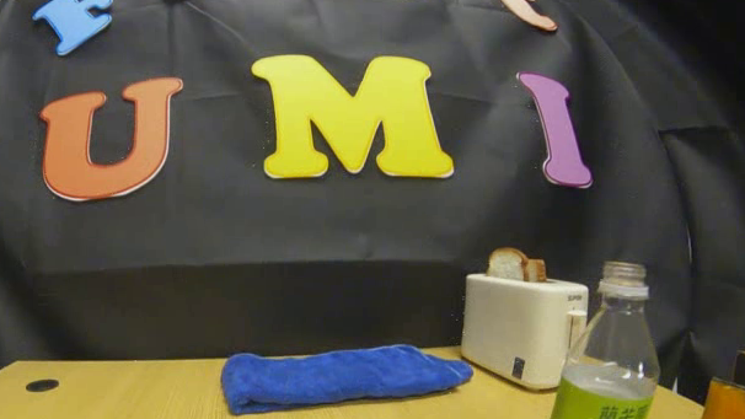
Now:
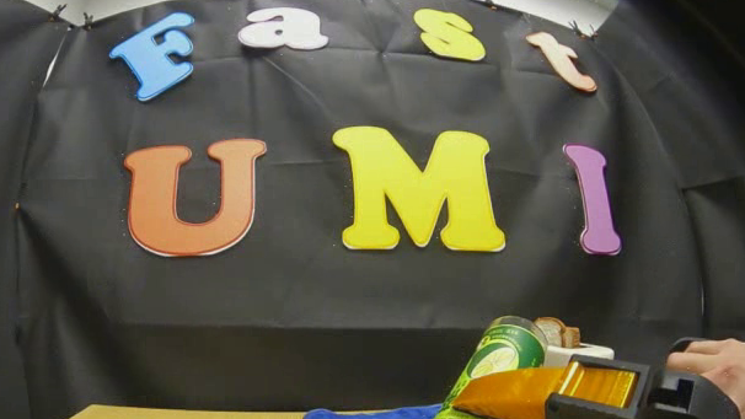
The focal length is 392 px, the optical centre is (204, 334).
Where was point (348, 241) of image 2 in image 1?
[271, 170]
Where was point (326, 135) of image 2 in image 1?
[245, 67]
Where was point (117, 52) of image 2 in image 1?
[40, 13]
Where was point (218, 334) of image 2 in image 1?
[134, 279]
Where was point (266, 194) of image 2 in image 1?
[181, 129]
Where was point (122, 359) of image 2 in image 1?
[44, 311]
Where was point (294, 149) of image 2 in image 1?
[212, 83]
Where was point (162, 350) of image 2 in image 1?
[81, 300]
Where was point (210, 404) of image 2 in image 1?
[135, 355]
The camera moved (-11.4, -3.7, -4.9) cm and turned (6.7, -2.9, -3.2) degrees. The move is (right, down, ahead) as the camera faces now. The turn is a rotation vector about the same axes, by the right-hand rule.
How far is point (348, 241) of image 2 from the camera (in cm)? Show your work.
Same point in image 1: (271, 170)
Lens distortion: too large to triangulate
Estimated depth ≈ 70.2 cm
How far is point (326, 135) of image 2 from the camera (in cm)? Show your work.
Same point in image 1: (245, 67)
Lens distortion: too large to triangulate
Estimated depth ≈ 70.3 cm
